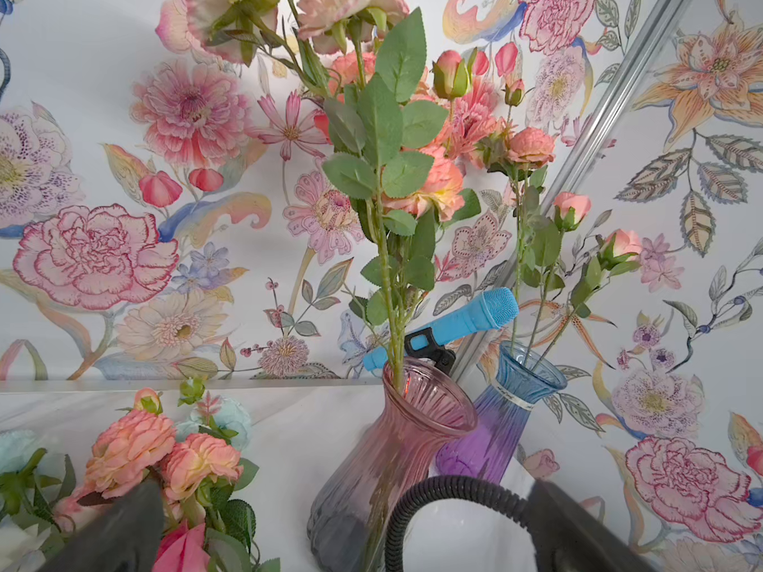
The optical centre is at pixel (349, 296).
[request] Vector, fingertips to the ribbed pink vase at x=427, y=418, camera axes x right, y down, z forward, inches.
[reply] 2.7, 1.9, 8.8
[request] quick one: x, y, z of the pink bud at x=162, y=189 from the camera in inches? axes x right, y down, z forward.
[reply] -8.4, -4.4, 17.2
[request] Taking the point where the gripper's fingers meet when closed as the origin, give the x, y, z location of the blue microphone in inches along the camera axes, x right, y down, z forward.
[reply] 7.2, -1.1, 14.9
